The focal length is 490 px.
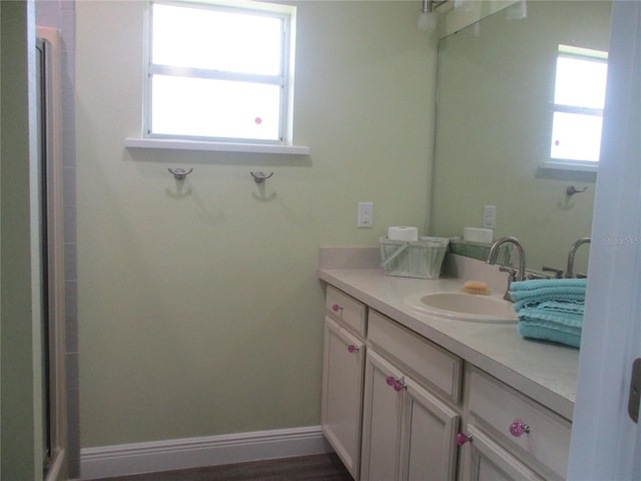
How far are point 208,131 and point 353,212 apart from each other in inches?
29.4

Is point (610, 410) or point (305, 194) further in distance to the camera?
point (305, 194)

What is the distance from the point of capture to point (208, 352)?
218cm

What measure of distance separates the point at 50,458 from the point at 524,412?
5.93ft

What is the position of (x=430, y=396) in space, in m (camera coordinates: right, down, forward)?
(0.31, 0.44, 1.38)

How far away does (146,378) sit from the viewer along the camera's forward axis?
212 centimetres

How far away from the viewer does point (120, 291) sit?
2.05 metres

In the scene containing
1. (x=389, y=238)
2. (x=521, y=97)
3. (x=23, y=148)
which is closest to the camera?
(x=23, y=148)

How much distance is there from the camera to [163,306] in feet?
6.90

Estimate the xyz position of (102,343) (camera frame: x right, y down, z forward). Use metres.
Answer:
(-0.91, 0.43, 2.05)

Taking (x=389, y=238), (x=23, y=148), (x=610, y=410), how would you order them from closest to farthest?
(x=610, y=410)
(x=23, y=148)
(x=389, y=238)

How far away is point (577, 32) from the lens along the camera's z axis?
1.61m

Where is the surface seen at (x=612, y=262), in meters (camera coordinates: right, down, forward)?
(0.33, 0.02, 0.56)

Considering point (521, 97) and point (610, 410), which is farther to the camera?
point (521, 97)

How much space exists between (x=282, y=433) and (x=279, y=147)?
4.31 feet

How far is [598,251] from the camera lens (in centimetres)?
58

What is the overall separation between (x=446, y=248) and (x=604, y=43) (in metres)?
0.98

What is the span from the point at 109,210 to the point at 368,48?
1.34 meters

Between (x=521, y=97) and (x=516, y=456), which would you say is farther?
(x=521, y=97)

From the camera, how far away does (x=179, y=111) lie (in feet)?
7.01

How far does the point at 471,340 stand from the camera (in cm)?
120

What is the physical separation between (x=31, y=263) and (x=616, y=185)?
1.08 m

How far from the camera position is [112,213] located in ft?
6.59
